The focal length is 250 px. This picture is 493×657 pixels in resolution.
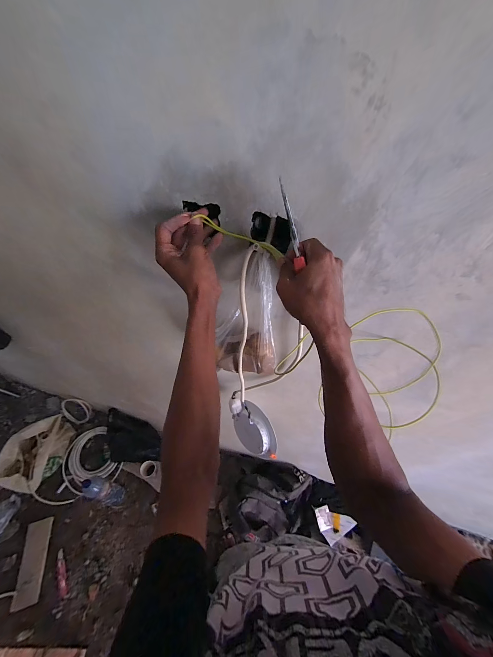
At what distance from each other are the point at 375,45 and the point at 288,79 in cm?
7.4

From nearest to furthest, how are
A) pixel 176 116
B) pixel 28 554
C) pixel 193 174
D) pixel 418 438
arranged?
pixel 176 116
pixel 193 174
pixel 418 438
pixel 28 554

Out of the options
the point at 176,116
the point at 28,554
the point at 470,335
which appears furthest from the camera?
the point at 28,554

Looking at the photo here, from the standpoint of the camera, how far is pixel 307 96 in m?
0.241

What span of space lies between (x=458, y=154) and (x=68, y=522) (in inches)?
68.98

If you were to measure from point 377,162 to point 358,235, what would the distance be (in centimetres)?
8.1

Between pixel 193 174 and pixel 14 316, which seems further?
pixel 14 316

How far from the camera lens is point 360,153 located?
0.850 ft

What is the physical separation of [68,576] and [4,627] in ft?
0.709

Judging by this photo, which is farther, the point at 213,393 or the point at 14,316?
the point at 14,316

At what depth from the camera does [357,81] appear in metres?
0.223

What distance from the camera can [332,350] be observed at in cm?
28.0

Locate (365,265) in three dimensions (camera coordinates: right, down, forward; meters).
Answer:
(0.169, -0.089, 0.351)

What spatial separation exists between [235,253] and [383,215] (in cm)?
20.7

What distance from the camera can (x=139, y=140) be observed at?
12.52 inches

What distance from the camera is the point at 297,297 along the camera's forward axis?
28.9cm

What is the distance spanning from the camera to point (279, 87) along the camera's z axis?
9.56 inches

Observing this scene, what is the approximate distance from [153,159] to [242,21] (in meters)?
0.171

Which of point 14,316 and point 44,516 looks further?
point 44,516

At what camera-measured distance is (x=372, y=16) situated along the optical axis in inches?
7.69

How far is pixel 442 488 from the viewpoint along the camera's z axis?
86.0 cm

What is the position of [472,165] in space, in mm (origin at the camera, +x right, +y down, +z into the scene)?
(220, -159, 241)

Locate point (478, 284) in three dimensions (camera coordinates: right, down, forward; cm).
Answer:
(30.0, -5.7, 31.9)
